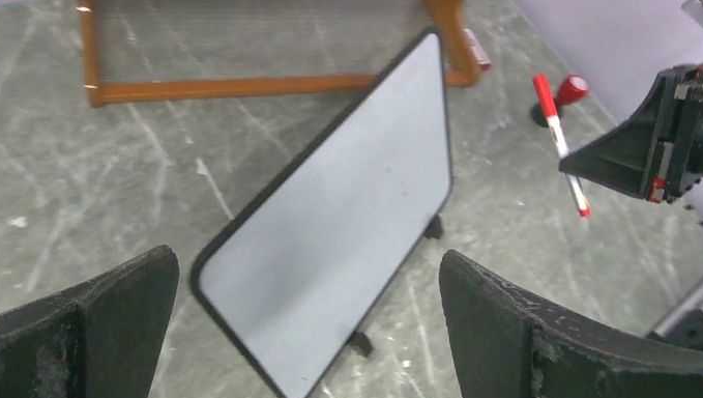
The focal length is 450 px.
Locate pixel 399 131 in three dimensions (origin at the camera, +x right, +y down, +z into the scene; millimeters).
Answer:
(40, -58, 384)

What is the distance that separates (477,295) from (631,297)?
0.577 meters

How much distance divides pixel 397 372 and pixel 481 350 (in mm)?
367

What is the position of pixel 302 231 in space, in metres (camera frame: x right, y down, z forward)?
(-0.035, 0.023, 0.315)

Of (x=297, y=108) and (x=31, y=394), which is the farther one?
(x=297, y=108)

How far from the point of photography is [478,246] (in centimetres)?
54.4

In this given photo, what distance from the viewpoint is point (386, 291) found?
482 mm

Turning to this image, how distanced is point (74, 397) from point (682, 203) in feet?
2.684

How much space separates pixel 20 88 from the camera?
45.4 centimetres

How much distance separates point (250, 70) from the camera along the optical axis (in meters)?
0.552

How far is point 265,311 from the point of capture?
30.7 cm

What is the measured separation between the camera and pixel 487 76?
68.0 centimetres

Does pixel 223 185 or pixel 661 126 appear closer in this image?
pixel 661 126

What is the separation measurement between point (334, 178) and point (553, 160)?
1.427 ft

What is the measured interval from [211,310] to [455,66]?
52.5 centimetres

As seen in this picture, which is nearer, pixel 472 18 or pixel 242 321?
pixel 242 321

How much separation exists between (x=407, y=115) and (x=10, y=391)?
1.151ft

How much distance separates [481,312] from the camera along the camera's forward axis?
10.8 cm

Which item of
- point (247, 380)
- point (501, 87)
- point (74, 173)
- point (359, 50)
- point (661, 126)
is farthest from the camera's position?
point (501, 87)

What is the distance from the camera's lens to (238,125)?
1.690 feet

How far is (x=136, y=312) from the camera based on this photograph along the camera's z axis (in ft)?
0.367

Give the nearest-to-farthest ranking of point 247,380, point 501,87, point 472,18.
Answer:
point 247,380
point 501,87
point 472,18

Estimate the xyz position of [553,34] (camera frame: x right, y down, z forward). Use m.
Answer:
(0.352, -0.287, 0.800)
